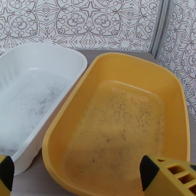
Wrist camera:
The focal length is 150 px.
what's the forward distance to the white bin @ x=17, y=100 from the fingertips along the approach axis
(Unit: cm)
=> 16.1 cm
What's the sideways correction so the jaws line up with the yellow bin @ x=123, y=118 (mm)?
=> Right 70 mm
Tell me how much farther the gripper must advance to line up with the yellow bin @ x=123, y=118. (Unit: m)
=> 0.133 m
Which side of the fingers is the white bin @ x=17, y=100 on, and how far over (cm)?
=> Left 11.3 cm
